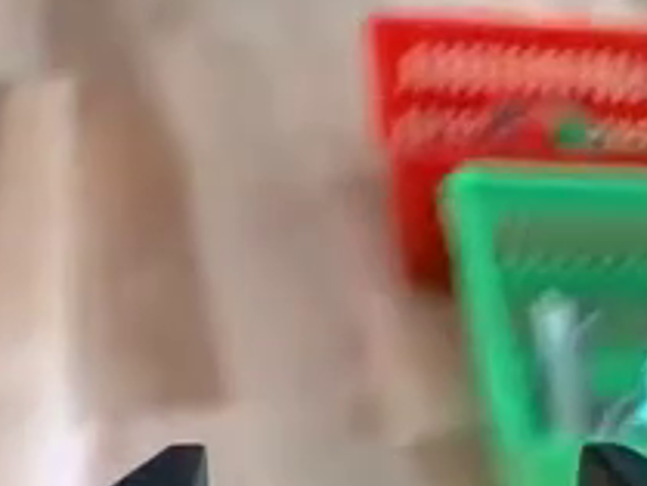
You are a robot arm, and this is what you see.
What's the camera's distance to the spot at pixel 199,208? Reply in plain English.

Maybe 15.3 inches.

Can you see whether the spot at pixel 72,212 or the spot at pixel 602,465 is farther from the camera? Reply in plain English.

It would be the spot at pixel 72,212.

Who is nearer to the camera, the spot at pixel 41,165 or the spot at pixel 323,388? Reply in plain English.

That's the spot at pixel 323,388.

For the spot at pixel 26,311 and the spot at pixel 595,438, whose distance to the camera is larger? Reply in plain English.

The spot at pixel 26,311 is further away.

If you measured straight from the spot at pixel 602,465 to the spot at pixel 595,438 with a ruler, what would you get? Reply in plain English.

It's about 6.6 inches.

